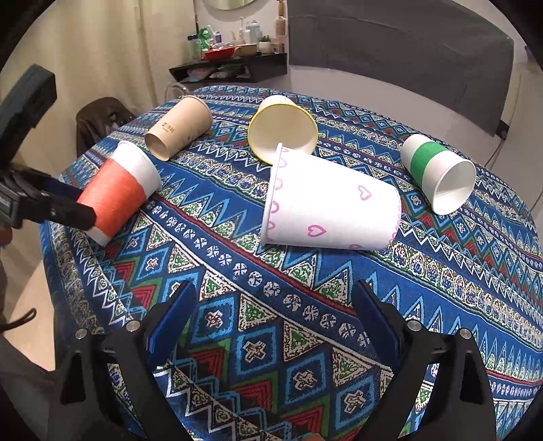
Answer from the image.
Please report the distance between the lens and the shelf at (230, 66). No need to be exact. About 33 inches.
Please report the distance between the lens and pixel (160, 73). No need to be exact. About 35 inches.
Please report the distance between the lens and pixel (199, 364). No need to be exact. About 4 inches.
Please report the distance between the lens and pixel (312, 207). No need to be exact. About 5 inches.
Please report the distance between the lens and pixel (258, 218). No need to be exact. About 7 inches.
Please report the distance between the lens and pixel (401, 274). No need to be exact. About 6 inches.
